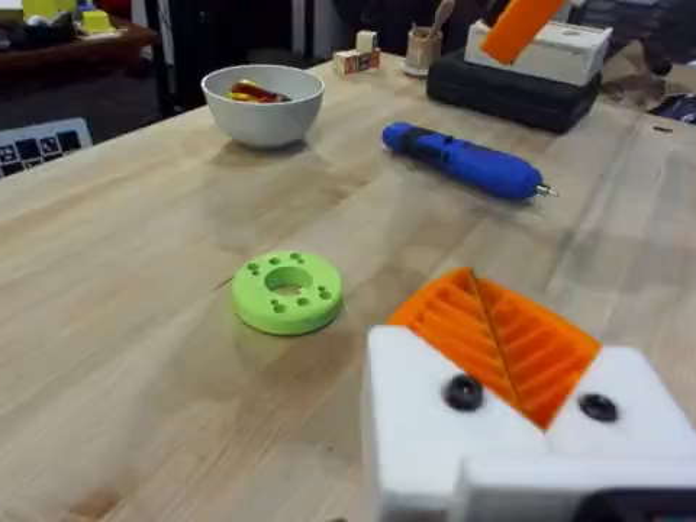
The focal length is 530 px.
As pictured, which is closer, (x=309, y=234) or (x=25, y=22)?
(x=309, y=234)

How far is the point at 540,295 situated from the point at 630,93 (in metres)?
0.989

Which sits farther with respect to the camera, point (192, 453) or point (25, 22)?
point (25, 22)

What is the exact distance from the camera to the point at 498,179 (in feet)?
1.903

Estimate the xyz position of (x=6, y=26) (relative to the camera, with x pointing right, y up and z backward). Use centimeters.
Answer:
(-88.1, 60.4, -136.1)

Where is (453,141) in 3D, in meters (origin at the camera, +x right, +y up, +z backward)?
(0.124, 0.141, -0.623)

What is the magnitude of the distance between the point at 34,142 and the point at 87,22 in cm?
37.1

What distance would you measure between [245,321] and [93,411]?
0.119 m

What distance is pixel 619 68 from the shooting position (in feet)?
4.034

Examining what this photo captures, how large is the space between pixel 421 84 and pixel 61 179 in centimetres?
60.1

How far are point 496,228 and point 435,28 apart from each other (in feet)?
1.661

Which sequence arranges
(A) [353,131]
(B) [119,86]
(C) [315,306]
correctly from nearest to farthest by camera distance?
(C) [315,306], (A) [353,131], (B) [119,86]

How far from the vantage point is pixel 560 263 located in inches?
19.86

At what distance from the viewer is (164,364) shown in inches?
14.70

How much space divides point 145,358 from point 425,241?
0.919ft

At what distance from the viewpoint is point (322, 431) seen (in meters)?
0.336

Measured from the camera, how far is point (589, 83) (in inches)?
31.50

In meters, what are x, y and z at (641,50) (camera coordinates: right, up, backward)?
(0.682, 0.490, -1.236)

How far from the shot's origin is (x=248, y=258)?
1.576 feet

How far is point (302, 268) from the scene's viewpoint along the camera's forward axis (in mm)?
438

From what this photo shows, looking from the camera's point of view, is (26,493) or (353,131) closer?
(26,493)

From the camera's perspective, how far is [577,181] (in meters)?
0.649

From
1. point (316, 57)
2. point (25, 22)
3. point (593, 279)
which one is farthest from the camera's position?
point (316, 57)
